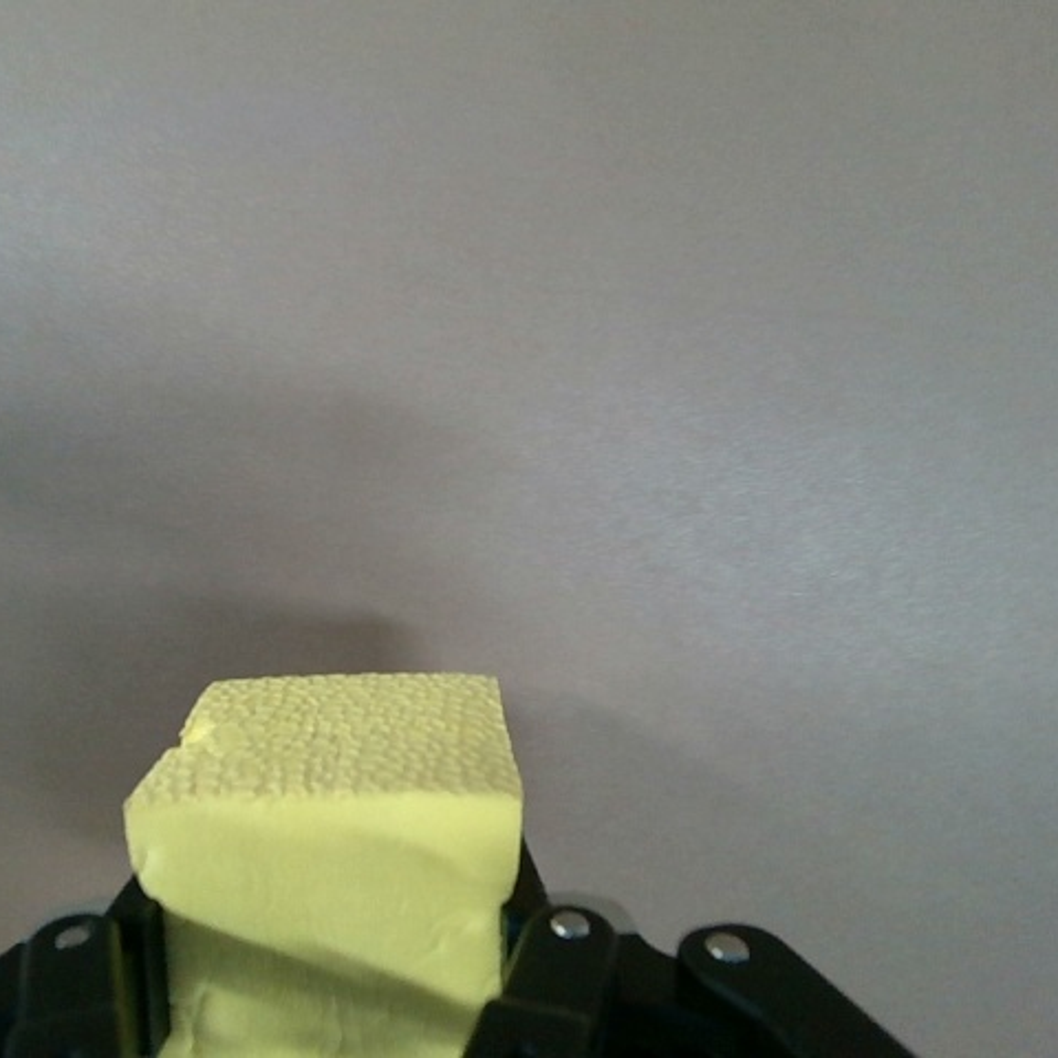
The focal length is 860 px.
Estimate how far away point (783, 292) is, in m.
0.205
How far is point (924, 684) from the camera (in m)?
0.210
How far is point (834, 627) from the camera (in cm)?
21.1
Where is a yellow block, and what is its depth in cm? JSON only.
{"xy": [325, 832], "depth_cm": 11.5}
